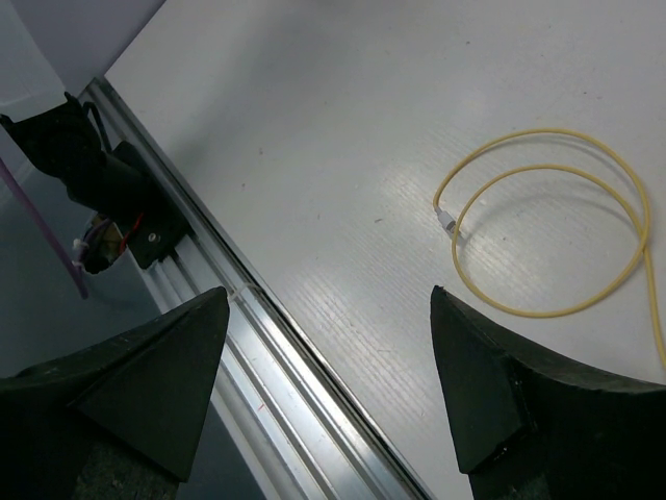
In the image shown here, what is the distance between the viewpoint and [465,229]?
0.31 metres

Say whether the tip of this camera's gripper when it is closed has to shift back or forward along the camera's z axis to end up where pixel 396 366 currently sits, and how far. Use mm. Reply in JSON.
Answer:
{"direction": "forward", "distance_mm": 146}

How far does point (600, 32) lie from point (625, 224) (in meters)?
0.16

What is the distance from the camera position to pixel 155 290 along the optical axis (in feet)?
1.39

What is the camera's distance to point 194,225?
0.43 metres

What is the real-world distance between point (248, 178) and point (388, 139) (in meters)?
0.15

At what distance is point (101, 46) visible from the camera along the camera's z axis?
2.049ft

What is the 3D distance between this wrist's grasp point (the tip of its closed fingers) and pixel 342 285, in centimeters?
18.7

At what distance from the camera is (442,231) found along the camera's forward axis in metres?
0.31

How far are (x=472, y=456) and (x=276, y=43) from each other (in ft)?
1.61

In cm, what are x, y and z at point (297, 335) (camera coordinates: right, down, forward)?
(-3.7, 7.3, 34.1)

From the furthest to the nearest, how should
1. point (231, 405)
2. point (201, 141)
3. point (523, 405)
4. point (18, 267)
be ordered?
point (18, 267) → point (201, 141) → point (231, 405) → point (523, 405)

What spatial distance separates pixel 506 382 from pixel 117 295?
1.530 feet

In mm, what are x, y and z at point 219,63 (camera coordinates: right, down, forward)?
(-155, -234, 514)

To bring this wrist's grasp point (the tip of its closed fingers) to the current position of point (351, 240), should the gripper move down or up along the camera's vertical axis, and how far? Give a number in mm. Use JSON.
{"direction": "up", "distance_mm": 25}

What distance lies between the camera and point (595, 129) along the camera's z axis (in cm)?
28.8

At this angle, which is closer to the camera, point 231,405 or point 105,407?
point 105,407

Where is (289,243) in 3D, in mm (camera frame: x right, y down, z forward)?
(-47, -4, 372)

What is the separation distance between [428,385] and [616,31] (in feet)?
0.98

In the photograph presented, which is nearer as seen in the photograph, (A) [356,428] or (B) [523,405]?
(B) [523,405]

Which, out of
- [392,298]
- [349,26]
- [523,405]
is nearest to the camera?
[523,405]

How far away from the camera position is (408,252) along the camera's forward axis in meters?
0.32

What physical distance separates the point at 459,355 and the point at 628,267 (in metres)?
0.20

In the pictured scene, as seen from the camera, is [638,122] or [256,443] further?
[256,443]

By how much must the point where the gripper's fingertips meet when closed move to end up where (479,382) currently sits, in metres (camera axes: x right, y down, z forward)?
(0.037, 0.012, -0.056)

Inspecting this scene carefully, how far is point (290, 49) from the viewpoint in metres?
0.46

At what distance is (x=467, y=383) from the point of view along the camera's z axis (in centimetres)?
10.1
